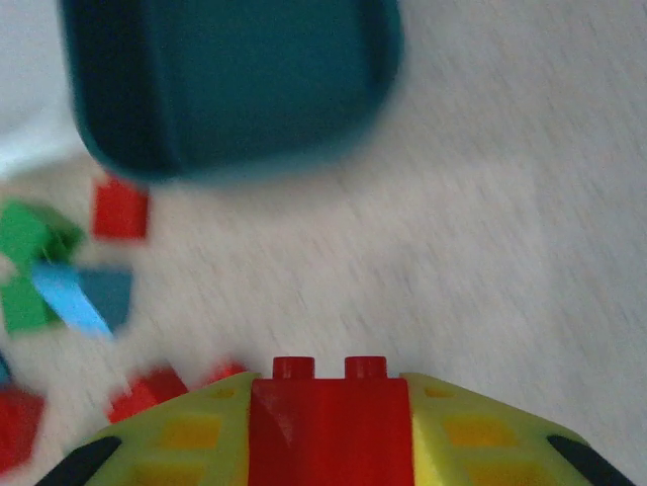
Input: Estimate depth: the teal tray @ (233, 81). Give it in cm. Format: JSON
Output: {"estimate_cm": 25.1}
Input: depth of the point at (372, 298)
Give it in cm. Format: JSON
Output: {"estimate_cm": 23.5}
Input: Calculate the distance from the point at (616, 86) to the teal tray @ (233, 81). Give it in cm. Format: JSON
Output: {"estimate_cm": 22.4}
Input: how far between the point at (531, 329) and the point at (302, 253)
Give it in cm. Format: JSON
Output: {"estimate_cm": 13.8}
Input: The point at (218, 52) from the point at (100, 64), distance (cm)? Format: JSON
Output: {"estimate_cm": 7.3}
Input: What is the distance between the camera and the point at (616, 86) (cm)? Format: JSON
Output: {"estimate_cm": 21.9}
Input: please estimate depth for the point at (281, 147)
Give it in cm. Format: JSON
Output: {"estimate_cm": 24.6}
